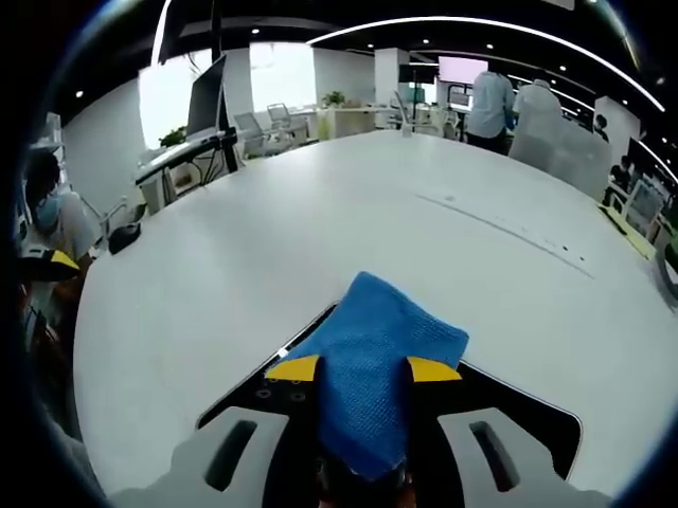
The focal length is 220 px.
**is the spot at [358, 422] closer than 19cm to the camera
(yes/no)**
yes

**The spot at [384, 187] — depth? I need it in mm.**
349

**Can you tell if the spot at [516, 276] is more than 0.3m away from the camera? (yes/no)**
no

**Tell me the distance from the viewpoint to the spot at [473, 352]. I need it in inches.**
5.3

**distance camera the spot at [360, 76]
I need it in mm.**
4587

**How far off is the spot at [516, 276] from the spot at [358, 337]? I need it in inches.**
7.1

